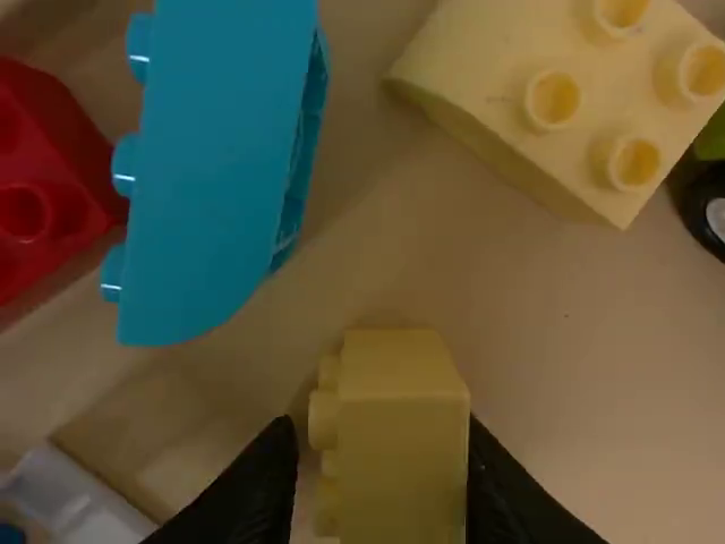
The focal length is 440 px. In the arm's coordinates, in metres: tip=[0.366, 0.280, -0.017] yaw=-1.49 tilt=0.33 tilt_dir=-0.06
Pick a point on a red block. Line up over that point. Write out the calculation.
Red block: at (51, 187)
Where the gripper would land: (374, 436)
Offset right in the picture ~ -0.052 m
Offset up in the picture ~ 0.051 m
Picture right, in the arm's axes = (cos(yaw), sin(yaw)) = (cos(-1.49), sin(-1.49)) = (0.081, -0.997)
Picture up, in the arm's axes = (-sin(yaw), cos(yaw)) = (0.997, 0.081)
Move = offset right * picture right + offset up * picture up = -0.052 * (0.081, -0.997) + 0.051 * (0.997, 0.081) = (0.047, 0.056) m
Goal = tip + move = (0.366, 0.280) + (0.047, 0.056) = (0.413, 0.336) m
Distance to move = sqrt(0.047**2 + 0.056**2) = 0.073 m
Lined up before moving (within 0.02 m)? 0.073 >= 0.02, so no
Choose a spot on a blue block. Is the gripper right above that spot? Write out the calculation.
Blue block: at (216, 170)
Where the gripper would land: (374, 436)
Offset right in the picture ~ -0.022 m
Offset up in the picture ~ 0.052 m
Picture right, in the arm's axes = (cos(yaw), sin(yaw)) = (cos(-1.49), sin(-1.49)) = (0.081, -0.997)
Picture up, in the arm's axes = (-sin(yaw), cos(yaw)) = (0.997, 0.081)
Move = offset right * picture right + offset up * picture up = -0.022 * (0.081, -0.997) + 0.052 * (0.997, 0.081) = (0.050, 0.026) m
Goal = tip + move = (0.366, 0.280) + (0.050, 0.026) = (0.416, 0.306) m
Distance to move = sqrt(0.050**2 + 0.026**2) = 0.056 m
Lined up (within 0.02 m)? 0.056 >= 0.02, so no
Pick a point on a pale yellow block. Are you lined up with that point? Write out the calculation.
Pale yellow block: at (555, 102)
Where the gripper would land: (374, 436)
Offset right in the picture ~ 0.028 m
Offset up in the picture ~ 0.064 m
Picture right, in the arm's axes = (cos(yaw), sin(yaw)) = (cos(-1.49), sin(-1.49)) = (0.081, -0.997)
Picture up, in the arm's axes = (-sin(yaw), cos(yaw)) = (0.997, 0.081)
Move = offset right * picture right + offset up * picture up = 0.028 * (0.081, -0.997) + 0.064 * (0.997, 0.081) = (0.066, -0.023) m
Goal = tip + move = (0.366, 0.280) + (0.066, -0.023) = (0.432, 0.257) m
Distance to move = sqrt(0.066**2 + (-0.023)**2) = 0.070 m
Lined up (within 0.02 m)? 0.070 >= 0.02, so no
